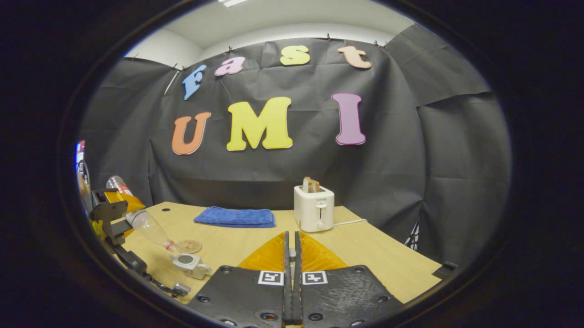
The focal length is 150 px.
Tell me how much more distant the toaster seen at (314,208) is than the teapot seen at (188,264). About 0.298 meters
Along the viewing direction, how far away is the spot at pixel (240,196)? About 0.781 meters
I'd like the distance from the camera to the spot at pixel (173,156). About 0.759 meters
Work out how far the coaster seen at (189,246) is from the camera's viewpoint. About 0.354 meters
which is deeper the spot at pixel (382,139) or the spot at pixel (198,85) The spot at pixel (198,85)
